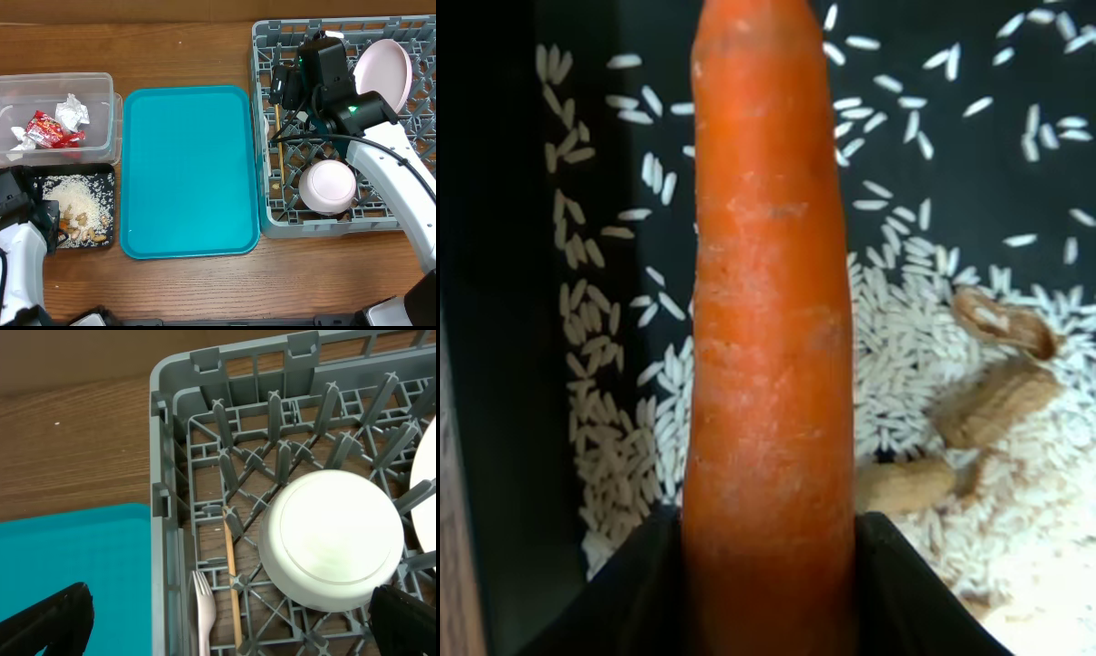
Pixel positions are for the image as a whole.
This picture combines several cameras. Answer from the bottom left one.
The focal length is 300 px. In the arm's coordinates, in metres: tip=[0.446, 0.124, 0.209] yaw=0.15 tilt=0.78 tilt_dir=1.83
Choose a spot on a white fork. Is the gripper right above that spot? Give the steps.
White fork: pixel (204, 611)
Going straight down, the gripper lands at: (255, 599)
Gap right in the image ≈ -0.044 m
Gap up in the image ≈ -0.011 m
Image right, in the arm's axes = (cos(yaw), sin(yaw)) = (cos(0.15), sin(0.15)) = (0.989, 0.149)
Image up, in the arm's axes = (-sin(yaw), cos(yaw)) = (-0.149, 0.989)
Move = gap right * image right + gap up * image up = -0.044 * (0.989, 0.149) + (-0.011) * (-0.149, 0.989) = (-0.042, -0.017) m
Goal = tip + move = (0.446, 0.124) + (-0.042, -0.017) = (0.404, 0.107) m
Distance to move = sqrt((-0.042)^2 + (-0.017)^2) = 0.045 m
Lined up (within 0.02 m)? 0.045 >= 0.02, so no
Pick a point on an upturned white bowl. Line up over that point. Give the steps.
Upturned white bowl: pixel (336, 540)
Going straight down, the gripper lands at: (255, 599)
Gap right in the image ≈ 0.063 m
Gap up in the image ≈ 0.040 m
Image right, in the arm's axes = (cos(yaw), sin(yaw)) = (cos(0.15), sin(0.15)) = (0.989, 0.149)
Image up, in the arm's axes = (-sin(yaw), cos(yaw)) = (-0.149, 0.989)
Move = gap right * image right + gap up * image up = 0.063 * (0.989, 0.149) + 0.040 * (-0.149, 0.989) = (0.056, 0.049) m
Goal = tip + move = (0.446, 0.124) + (0.056, 0.049) = (0.502, 0.173) m
Distance to move = sqrt(0.056^2 + 0.049^2) = 0.074 m
Lined up before the move (within 0.02 m)? 0.074 >= 0.02, so no
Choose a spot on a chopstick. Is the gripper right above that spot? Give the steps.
Chopstick: pixel (233, 570)
Going straight down, the gripper lands at: (255, 599)
Gap right in the image ≈ -0.021 m
Gap up in the image ≈ 0.026 m
Image right, in the arm's axes = (cos(yaw), sin(yaw)) = (cos(0.15), sin(0.15)) = (0.989, 0.149)
Image up, in the arm's axes = (-sin(yaw), cos(yaw)) = (-0.149, 0.989)
Move = gap right * image right + gap up * image up = -0.021 * (0.989, 0.149) + 0.026 * (-0.149, 0.989) = (-0.025, 0.023) m
Goal = tip + move = (0.446, 0.124) + (-0.025, 0.023) = (0.421, 0.147) m
Distance to move = sqrt((-0.025)^2 + 0.023^2) = 0.034 m
Lined up (within 0.02 m)? 0.034 >= 0.02, so no
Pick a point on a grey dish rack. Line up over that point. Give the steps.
Grey dish rack: pixel (166, 466)
Going straight down, the gripper lands at: (255, 599)
Gap right in the image ≈ -0.075 m
Gap up in the image ≈ 0.112 m
Image right, in the arm's axes = (cos(yaw), sin(yaw)) = (cos(0.15), sin(0.15)) = (0.989, 0.149)
Image up, in the arm's axes = (-sin(yaw), cos(yaw)) = (-0.149, 0.989)
Move = gap right * image right + gap up * image up = -0.075 * (0.989, 0.149) + 0.112 * (-0.149, 0.989) = (-0.091, 0.100) m
Goal = tip + move = (0.446, 0.124) + (-0.091, 0.100) = (0.355, 0.224) m
Distance to move = sqrt((-0.091)^2 + 0.100^2) = 0.135 m
Lined up before the move (within 0.02 m)? 0.135 >= 0.02, so no
